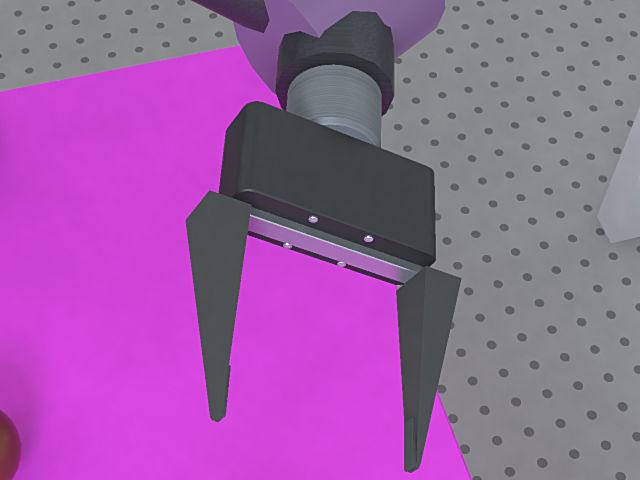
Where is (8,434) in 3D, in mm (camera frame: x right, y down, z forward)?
(-201, 126, 718)

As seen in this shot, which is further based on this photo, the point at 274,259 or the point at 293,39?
the point at 274,259

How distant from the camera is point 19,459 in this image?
28.68 inches

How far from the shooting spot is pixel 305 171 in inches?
23.35

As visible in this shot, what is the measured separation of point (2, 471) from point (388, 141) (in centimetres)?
120.6

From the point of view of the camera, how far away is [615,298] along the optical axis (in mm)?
1669

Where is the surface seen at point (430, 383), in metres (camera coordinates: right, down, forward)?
(0.058, 0.075, 0.578)

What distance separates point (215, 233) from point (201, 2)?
18.9 cm

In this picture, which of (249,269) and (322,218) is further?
(249,269)

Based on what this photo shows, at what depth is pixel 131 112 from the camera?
0.939m

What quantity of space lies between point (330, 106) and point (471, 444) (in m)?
0.998

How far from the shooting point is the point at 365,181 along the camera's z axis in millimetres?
612

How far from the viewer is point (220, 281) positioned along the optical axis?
0.541 m

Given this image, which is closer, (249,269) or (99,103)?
(249,269)

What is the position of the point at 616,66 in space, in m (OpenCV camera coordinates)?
(0.518, -0.303, 1.939)

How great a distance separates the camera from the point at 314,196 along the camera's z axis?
0.587 metres

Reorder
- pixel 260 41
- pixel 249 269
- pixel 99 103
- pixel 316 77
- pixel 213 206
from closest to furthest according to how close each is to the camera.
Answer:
1. pixel 213 206
2. pixel 316 77
3. pixel 260 41
4. pixel 249 269
5. pixel 99 103

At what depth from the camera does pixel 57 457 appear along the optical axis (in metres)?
0.763

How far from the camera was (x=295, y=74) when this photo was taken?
0.651 metres

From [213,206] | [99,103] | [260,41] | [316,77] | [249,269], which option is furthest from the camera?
[99,103]

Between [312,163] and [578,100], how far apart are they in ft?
4.534

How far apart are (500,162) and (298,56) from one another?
47.64 inches

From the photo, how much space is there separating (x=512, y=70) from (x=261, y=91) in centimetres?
105.8
